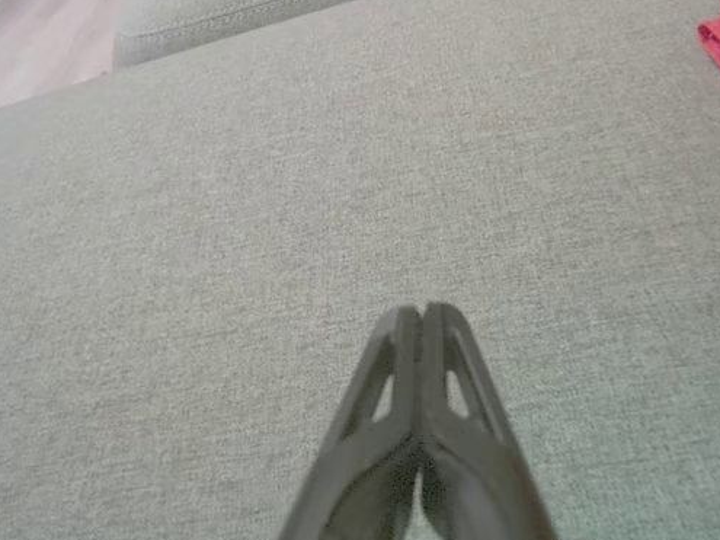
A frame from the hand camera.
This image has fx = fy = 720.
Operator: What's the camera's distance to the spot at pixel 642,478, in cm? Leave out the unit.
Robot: 16.0
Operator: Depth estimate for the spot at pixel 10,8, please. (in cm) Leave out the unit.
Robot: 202.6
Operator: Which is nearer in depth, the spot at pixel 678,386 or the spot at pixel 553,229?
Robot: spot at pixel 678,386
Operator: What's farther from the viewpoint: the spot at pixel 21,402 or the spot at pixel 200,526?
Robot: spot at pixel 21,402
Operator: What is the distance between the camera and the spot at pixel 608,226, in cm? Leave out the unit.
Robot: 21.2
